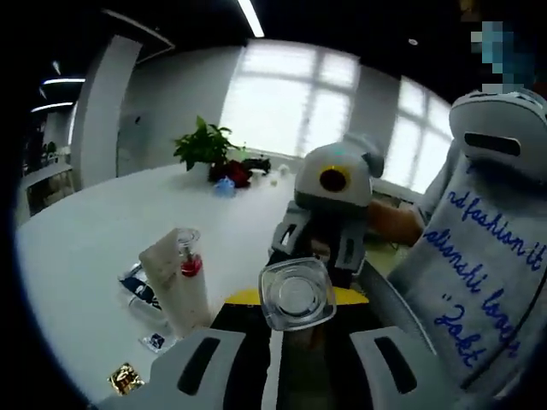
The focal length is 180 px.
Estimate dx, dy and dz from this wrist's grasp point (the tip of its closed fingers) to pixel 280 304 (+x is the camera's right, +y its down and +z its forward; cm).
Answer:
(-0.3, -0.6, -4.6)

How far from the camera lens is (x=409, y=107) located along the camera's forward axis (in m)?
1.922

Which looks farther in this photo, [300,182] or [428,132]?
[428,132]

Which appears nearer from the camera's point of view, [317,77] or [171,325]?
[171,325]

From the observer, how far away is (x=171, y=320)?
15.4cm

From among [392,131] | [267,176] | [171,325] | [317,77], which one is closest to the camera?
[171,325]

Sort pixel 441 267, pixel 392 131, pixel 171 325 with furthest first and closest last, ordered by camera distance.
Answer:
1. pixel 392 131
2. pixel 171 325
3. pixel 441 267

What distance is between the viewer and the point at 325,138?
2.220 meters

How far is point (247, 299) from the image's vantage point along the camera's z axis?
0.089 metres

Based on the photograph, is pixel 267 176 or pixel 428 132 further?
pixel 428 132

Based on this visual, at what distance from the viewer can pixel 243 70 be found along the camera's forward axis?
1.862 metres

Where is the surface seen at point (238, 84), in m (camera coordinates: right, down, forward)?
(-0.709, -1.706, 1.931)

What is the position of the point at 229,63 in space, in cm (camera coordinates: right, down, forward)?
(-86.3, -204.7, 178.8)

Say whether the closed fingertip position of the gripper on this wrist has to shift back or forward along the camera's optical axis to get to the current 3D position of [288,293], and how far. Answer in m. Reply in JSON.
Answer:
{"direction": "back", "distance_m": 0.044}

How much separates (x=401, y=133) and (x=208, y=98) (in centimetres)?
273.9

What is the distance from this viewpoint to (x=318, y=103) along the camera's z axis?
2060 mm

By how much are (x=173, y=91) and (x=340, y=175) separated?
9.817ft

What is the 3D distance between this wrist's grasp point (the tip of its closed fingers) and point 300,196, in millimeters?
88

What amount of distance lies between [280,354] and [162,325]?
187 millimetres

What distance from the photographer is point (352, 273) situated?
0.469 feet

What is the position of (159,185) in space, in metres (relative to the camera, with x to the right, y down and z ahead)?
(-0.704, -0.133, 0.772)

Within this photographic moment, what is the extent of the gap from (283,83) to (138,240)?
239.8 centimetres

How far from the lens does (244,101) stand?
202.4 cm

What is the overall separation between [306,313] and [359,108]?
8.481 ft

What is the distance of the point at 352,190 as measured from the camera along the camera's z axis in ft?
0.506

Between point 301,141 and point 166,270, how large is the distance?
2.314 meters

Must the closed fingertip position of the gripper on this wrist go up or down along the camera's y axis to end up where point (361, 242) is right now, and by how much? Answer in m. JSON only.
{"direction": "up", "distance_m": 0.021}
